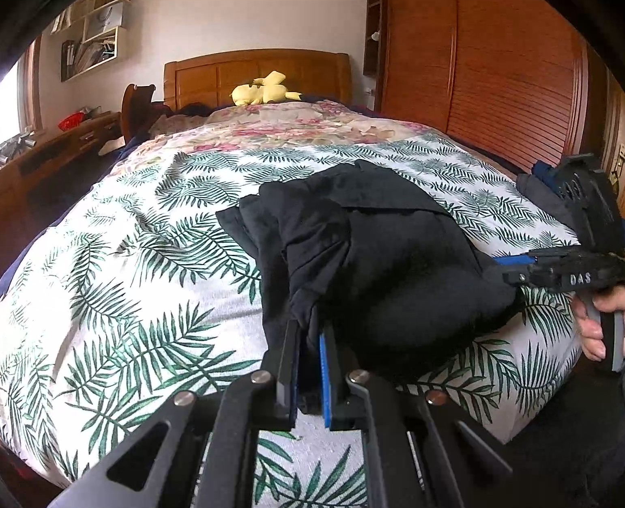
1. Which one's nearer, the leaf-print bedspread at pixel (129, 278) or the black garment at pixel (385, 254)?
the black garment
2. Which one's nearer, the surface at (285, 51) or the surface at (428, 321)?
the surface at (428, 321)
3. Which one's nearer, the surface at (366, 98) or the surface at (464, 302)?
the surface at (464, 302)
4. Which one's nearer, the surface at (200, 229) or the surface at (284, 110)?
the surface at (200, 229)
